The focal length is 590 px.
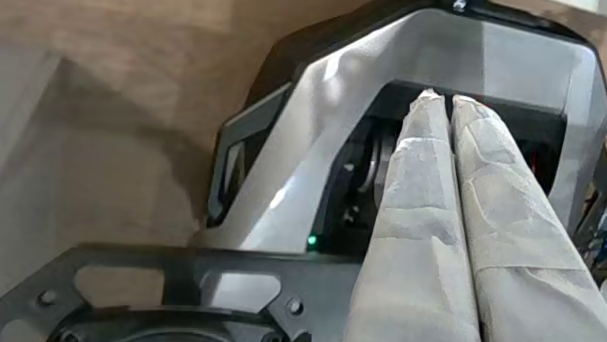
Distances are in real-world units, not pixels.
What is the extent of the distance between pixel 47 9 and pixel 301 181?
1.384ft

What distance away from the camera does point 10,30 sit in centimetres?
85.3

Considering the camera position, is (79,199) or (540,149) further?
(79,199)

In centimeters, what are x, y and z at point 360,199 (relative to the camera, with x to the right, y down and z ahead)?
(7.8, 3.8, 79.4)

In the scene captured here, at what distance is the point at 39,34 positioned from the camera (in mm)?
860

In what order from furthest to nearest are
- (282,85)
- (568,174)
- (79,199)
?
(79,199) → (568,174) → (282,85)

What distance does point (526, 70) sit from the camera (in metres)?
0.687

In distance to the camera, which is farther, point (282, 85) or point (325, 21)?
point (325, 21)

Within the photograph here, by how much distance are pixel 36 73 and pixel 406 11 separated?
0.497 m

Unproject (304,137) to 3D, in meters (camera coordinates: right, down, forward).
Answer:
(0.003, -0.041, 0.711)

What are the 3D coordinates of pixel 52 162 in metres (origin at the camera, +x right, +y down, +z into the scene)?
(-0.347, -0.014, 0.888)

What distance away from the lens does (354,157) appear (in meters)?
0.747

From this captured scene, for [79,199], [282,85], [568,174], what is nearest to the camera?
[282,85]

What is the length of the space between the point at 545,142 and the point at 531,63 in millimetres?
136

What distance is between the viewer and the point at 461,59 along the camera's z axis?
0.672 metres

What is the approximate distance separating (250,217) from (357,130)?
0.582 ft

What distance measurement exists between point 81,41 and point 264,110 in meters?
0.328

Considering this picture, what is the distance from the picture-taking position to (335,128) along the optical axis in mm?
705

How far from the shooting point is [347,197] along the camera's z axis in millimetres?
793

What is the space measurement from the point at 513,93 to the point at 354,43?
0.219 metres

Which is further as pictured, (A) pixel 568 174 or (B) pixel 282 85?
(A) pixel 568 174

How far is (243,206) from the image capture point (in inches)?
30.18

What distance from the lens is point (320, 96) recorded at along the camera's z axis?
68.6 centimetres
